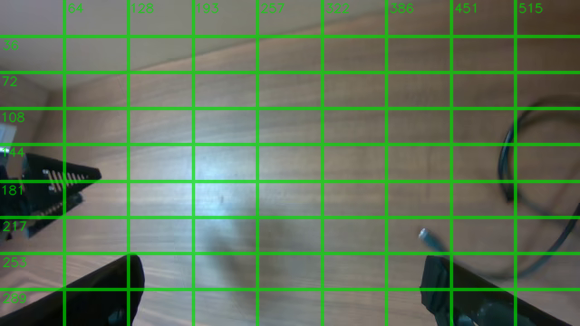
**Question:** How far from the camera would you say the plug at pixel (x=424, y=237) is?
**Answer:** About 437 millimetres

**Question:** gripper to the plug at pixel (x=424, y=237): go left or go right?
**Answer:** Right

